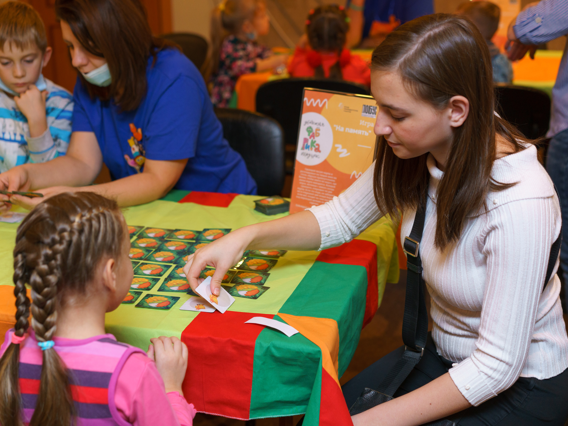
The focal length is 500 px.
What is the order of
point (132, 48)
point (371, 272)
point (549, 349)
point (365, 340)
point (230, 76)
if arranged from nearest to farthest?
point (549, 349), point (371, 272), point (132, 48), point (365, 340), point (230, 76)

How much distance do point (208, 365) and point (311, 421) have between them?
0.21 metres

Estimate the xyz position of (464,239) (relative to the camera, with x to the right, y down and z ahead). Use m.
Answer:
(0.34, 0.05, 0.95)

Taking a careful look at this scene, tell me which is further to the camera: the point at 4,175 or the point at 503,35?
the point at 503,35

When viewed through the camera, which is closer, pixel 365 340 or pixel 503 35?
pixel 365 340

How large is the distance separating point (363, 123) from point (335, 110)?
92mm

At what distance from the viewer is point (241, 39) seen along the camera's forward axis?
3.82m

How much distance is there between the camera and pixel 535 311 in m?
0.88

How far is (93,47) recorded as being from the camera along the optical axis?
1481 millimetres

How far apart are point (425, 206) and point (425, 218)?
1.0 inches

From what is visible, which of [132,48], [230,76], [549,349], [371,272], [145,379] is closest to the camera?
[145,379]

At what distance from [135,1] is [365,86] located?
1.55 metres

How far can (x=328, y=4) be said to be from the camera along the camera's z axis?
4.67 m

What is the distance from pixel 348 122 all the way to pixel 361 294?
48 centimetres

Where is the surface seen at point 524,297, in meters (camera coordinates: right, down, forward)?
(0.42, 0.15, 0.86)

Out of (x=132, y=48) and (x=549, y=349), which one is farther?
(x=132, y=48)

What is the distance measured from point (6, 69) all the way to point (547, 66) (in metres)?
3.37

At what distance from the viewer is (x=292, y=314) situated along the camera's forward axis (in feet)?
3.18

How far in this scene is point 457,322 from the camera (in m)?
1.04

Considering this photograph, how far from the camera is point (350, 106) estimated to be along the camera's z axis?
52.6 inches

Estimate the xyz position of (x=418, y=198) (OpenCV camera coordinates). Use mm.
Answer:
(286, -31, 1062)

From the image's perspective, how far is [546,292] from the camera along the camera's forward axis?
99cm

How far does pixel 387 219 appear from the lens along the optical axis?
131cm
